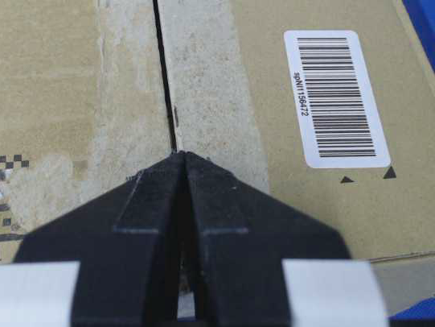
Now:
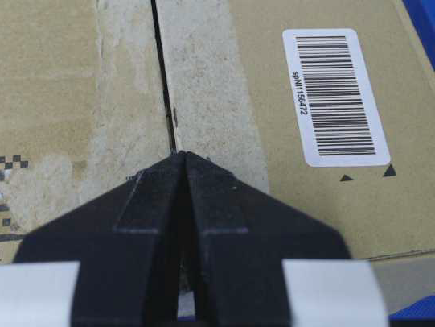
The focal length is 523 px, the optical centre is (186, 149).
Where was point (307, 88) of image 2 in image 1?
[308, 90]
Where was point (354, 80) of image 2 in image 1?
[355, 81]
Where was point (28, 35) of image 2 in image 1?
[29, 34]
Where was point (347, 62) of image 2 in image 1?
[348, 64]
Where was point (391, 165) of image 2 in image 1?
[391, 167]
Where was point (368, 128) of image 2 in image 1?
[369, 130]
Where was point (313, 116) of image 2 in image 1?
[313, 117]
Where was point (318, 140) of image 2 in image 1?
[318, 141]
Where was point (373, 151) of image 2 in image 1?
[373, 153]
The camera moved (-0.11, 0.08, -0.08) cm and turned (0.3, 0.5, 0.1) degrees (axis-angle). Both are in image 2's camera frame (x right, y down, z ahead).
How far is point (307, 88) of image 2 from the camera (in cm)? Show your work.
Same point in image 1: (308, 90)
Lens distortion: small
With the camera's turn undone = (308, 90) rotated by (-0.3, -0.5, -0.1) degrees = (303, 93)
Disparity in y = 93 - 88 = 5 px, too small to triangulate
Estimated depth ≈ 18.0 cm
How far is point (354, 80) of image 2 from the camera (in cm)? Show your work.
Same point in image 1: (355, 81)
Lens distortion: small
With the camera's turn undone = (355, 81) rotated by (-0.3, -0.5, -0.1) degrees = (350, 84)
Disparity in x = 350 - 354 = -4 px, too small to triangulate
Estimated depth ≈ 18.2 cm
